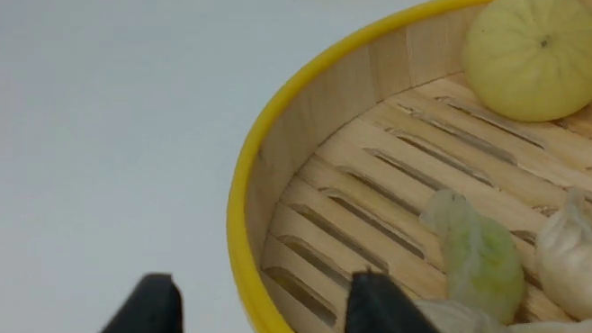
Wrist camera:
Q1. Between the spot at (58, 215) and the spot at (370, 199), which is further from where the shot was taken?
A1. The spot at (58, 215)

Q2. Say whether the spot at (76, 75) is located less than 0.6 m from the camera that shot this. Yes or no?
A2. Yes

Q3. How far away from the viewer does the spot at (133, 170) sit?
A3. 0.380 m

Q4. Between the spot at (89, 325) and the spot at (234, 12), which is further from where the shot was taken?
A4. The spot at (234, 12)

